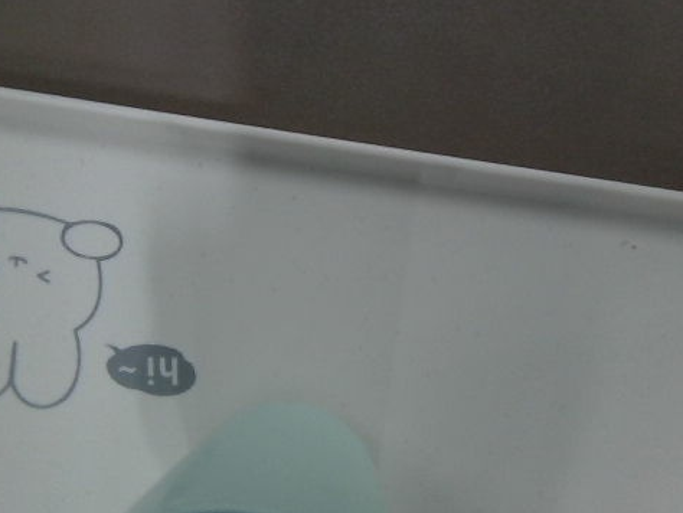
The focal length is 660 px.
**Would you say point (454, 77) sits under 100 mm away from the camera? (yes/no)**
no

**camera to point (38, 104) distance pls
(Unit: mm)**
196 mm

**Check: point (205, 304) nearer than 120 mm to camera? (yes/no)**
no

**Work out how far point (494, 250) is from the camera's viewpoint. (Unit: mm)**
202 mm

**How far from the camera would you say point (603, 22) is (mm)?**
195 mm

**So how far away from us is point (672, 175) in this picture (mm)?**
201 mm

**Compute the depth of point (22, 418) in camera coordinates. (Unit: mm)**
214 mm

